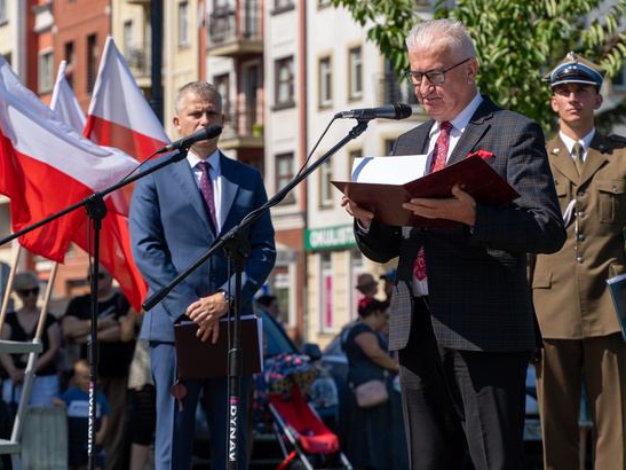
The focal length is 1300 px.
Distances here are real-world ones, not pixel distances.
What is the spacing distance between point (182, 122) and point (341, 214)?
36.4 metres

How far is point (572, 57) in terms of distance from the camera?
639 centimetres

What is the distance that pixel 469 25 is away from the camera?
1339 centimetres

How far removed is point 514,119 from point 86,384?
784 cm

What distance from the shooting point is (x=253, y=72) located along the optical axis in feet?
158

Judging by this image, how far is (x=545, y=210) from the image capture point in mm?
4607

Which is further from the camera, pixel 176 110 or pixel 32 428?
pixel 32 428

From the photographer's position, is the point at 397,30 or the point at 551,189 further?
the point at 397,30

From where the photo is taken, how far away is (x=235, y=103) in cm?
4873

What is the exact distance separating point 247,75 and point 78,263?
12.9 m

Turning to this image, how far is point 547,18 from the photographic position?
14.3m

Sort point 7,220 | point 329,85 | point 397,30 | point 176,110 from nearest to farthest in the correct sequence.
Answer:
point 176,110, point 397,30, point 329,85, point 7,220

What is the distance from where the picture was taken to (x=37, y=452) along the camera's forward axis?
37.5 ft

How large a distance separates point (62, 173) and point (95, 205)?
1.42 m

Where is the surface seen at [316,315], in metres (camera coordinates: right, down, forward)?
(0.12, 2.75, 44.34)

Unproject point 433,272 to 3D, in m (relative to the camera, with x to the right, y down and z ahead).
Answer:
(0.44, 0.14, 4.75)

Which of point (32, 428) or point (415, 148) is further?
point (32, 428)

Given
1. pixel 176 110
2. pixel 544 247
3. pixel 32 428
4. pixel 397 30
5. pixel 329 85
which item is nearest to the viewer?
pixel 544 247

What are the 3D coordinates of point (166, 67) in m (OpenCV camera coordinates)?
(-5.91, -6.78, 52.98)

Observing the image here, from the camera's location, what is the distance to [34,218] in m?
6.80

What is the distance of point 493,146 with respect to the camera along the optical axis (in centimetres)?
477

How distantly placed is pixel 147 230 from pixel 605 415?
2.41m

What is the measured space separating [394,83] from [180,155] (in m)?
35.5
